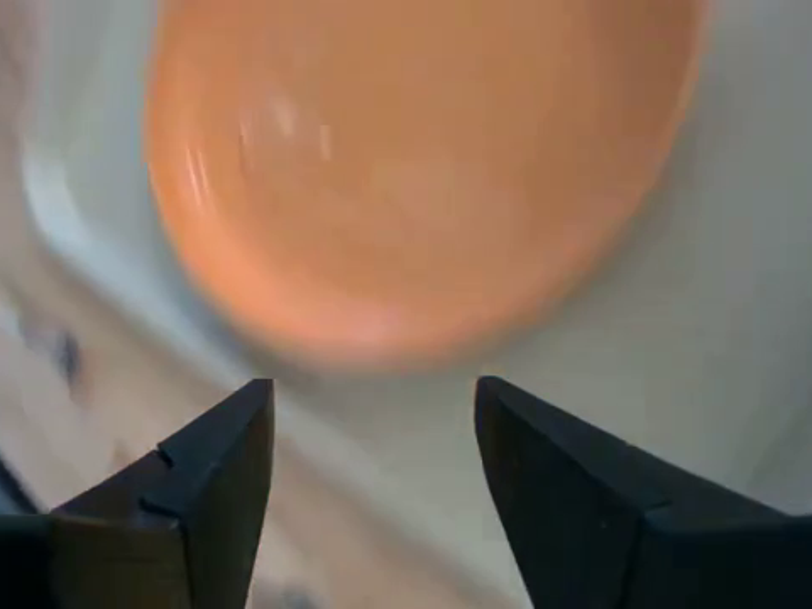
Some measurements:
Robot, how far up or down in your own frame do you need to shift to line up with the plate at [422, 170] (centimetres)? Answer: 2.7 cm up
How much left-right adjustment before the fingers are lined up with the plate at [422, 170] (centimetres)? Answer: 3.1 cm to the right
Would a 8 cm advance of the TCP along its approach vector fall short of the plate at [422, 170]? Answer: yes
